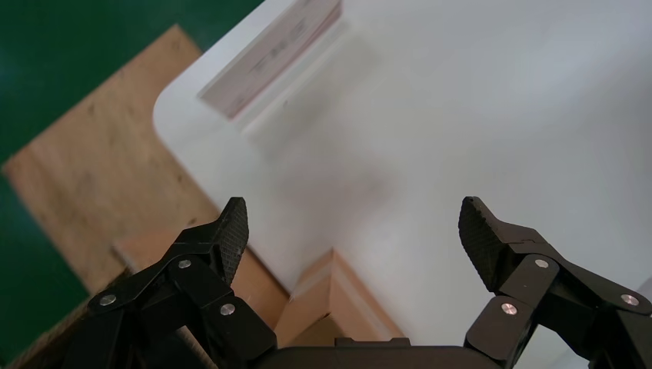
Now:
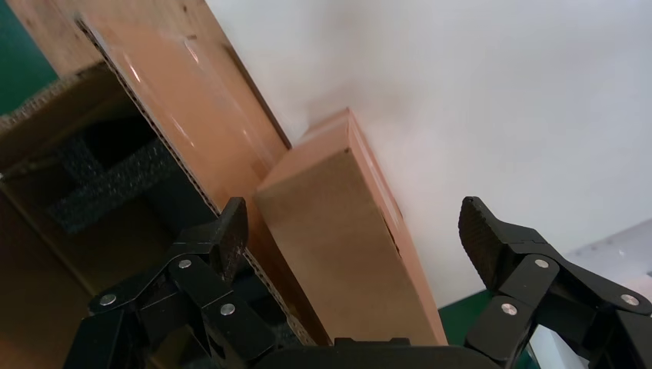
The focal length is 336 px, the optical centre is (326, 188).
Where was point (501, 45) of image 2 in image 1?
[435, 167]
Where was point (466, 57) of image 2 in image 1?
[410, 181]
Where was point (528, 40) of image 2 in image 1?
[455, 159]
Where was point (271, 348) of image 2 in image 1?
on the gripper
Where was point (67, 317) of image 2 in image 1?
out of view
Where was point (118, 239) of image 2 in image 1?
out of view
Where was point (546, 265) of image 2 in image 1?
on the gripper
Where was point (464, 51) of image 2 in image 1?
[407, 177]
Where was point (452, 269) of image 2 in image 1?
out of view
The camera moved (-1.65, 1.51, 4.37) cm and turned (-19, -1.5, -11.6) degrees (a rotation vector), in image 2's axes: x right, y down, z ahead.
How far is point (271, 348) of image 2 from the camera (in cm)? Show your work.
Match in image 1: it moves with the camera, so can't triangulate
Depth ≈ 7.6 cm
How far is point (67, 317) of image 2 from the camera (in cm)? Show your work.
Match in image 1: out of view, so can't triangulate
Depth ≈ 36.7 cm
